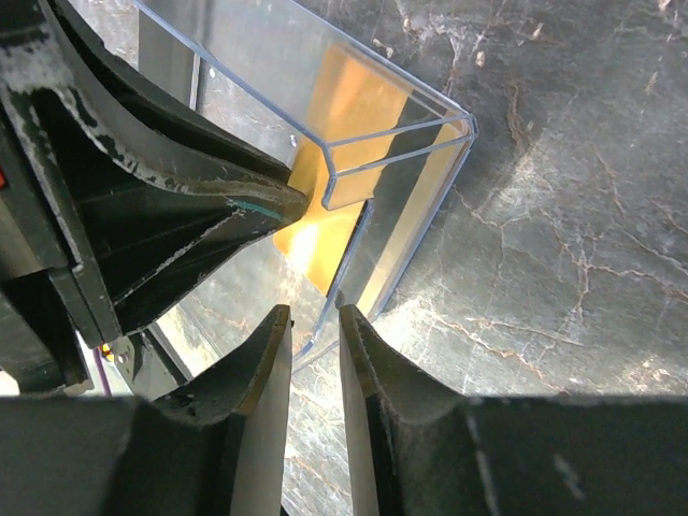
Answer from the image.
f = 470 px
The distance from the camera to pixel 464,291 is 15.8 cm.
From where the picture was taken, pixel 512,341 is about 15.1 cm away.
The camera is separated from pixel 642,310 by 12.2 cm.
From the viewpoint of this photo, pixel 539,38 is 11.8 cm away.
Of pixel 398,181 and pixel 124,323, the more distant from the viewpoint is pixel 398,181.
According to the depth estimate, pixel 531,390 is 15.2 cm from the camera.
